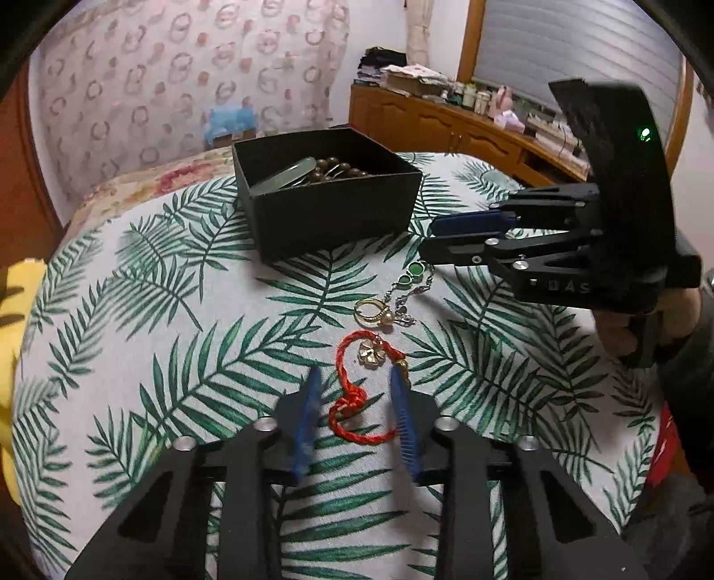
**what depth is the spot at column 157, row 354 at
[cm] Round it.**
About 13 centimetres.

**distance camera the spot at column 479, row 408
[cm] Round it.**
About 13 centimetres.

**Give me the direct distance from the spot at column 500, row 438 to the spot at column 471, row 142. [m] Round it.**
About 1.49 metres.

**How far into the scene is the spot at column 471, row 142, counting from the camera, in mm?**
About 1166 millimetres.

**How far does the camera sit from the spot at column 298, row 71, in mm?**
About 1424 millimetres.

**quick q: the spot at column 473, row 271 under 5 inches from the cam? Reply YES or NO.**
NO.

